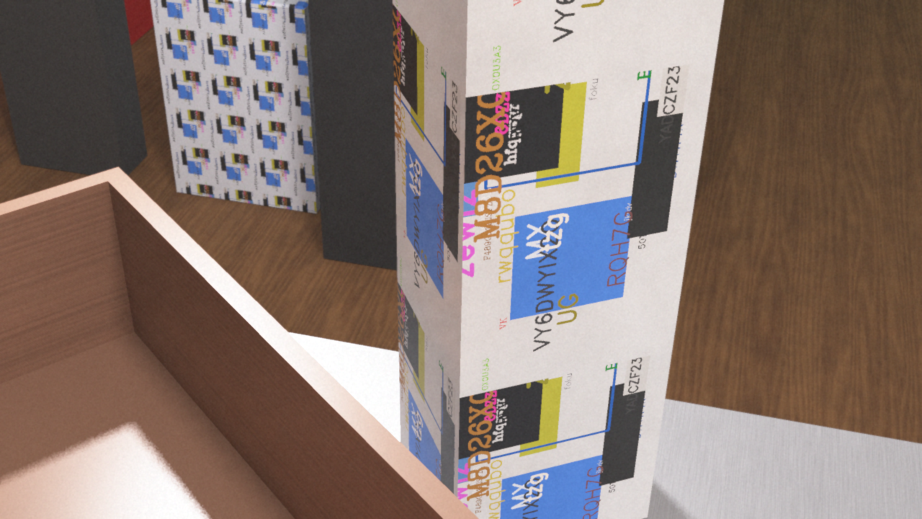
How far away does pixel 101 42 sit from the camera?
2228 millimetres

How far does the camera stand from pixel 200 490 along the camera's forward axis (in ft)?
1.376

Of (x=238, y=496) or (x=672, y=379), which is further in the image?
(x=672, y=379)

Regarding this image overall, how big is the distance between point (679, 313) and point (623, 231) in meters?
1.758

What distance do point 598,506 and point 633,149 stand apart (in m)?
0.137

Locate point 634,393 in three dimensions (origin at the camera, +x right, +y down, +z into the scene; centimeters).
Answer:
(5.5, 4.2, 37.8)

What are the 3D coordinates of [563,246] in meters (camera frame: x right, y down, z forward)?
(0.029, -0.004, 0.335)

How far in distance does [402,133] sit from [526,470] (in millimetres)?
113

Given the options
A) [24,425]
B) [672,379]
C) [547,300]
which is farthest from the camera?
[672,379]

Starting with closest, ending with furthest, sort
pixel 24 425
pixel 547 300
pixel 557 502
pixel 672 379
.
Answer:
pixel 547 300, pixel 557 502, pixel 24 425, pixel 672 379

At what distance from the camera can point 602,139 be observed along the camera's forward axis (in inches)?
12.57

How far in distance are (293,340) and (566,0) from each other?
0.144 m

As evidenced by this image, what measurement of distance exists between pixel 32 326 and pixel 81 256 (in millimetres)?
33

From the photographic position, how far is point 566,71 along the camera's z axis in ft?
0.996

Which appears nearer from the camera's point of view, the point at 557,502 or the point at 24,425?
the point at 557,502

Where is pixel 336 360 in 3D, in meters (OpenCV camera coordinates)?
(-0.050, 0.041, 0.484)

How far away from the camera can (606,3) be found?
0.297 metres

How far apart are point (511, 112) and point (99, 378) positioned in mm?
240

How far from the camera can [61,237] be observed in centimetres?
45.1

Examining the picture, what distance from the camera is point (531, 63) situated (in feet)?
0.980

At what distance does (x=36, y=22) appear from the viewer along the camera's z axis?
2.237 metres

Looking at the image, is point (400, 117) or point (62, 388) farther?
point (62, 388)

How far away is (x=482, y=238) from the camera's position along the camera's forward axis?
32.4 cm
